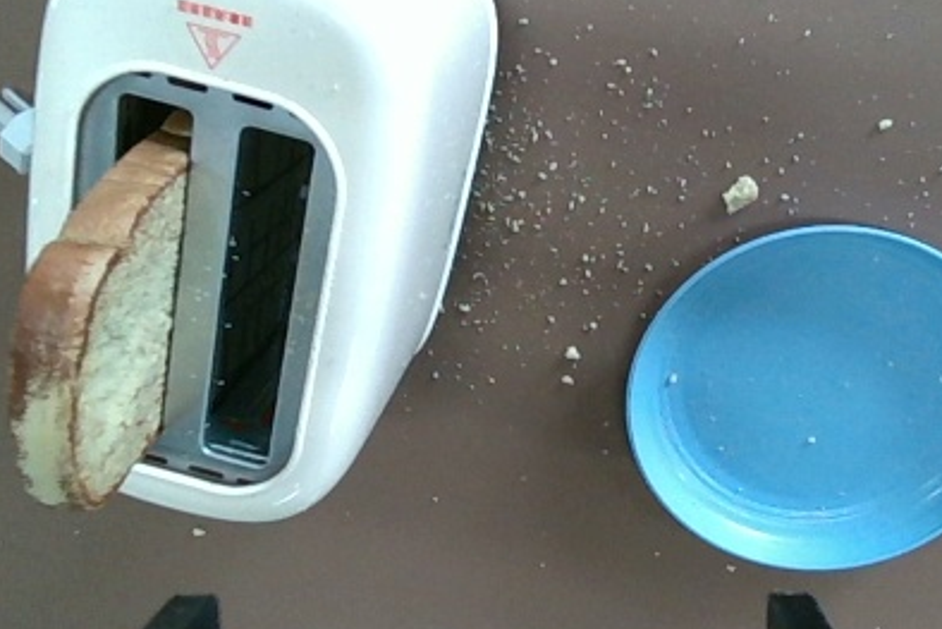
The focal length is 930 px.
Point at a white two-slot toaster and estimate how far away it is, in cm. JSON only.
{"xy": [321, 37], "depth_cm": 28.1}
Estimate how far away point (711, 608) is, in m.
0.544
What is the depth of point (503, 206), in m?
0.466
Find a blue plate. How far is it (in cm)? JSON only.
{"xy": [826, 386], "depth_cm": 48.1}
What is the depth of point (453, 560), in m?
0.547
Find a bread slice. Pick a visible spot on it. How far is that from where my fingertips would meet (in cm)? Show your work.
Where the fingertips would meet: at (497, 614), depth ≈ 16.4 cm
Bread slice: at (99, 295), depth ≈ 25.9 cm
Forward = object depth − fingertip depth = 25.9 − 16.4 = 9.5 cm
Right of the fingertips ≈ -11.8 cm
Down from the fingertips ≈ -5.3 cm
Distance = √(forward² + right² + down²) = √(9.5² + (-11.8)² + (-5.3)²) = 16.0 cm
